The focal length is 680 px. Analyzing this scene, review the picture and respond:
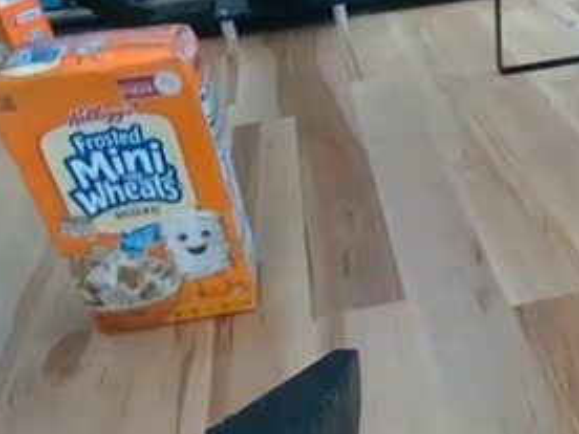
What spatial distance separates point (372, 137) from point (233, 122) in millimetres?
112

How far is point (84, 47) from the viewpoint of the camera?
0.936 feet

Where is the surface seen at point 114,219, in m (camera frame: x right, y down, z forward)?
(-0.069, 0.001, 0.305)

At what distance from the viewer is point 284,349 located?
0.30m

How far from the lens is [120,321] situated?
333 mm

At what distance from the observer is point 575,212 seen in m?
0.34

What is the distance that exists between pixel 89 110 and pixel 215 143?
47mm

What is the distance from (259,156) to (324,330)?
18.8 centimetres

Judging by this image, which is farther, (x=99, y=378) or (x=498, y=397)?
(x=99, y=378)

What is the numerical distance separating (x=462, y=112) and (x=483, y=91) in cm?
3.9

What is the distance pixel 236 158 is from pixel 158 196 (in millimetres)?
175

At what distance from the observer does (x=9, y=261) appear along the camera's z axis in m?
0.41

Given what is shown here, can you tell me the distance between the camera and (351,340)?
0.977 feet

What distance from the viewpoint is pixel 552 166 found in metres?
0.38

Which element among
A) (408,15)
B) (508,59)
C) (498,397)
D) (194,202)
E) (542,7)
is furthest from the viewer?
(408,15)

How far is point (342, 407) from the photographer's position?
0.302 feet

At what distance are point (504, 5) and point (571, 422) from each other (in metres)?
0.52

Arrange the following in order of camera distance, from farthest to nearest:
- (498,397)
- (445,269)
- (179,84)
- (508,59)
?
(508,59), (445,269), (179,84), (498,397)

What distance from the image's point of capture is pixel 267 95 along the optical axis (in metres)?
0.56

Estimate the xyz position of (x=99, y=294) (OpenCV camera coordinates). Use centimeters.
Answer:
(-8.1, 3.5, 32.5)

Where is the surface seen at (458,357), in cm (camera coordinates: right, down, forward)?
(7.0, 5.8, 27.4)

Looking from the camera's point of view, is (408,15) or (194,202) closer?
(194,202)

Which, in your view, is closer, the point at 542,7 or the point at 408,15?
the point at 542,7
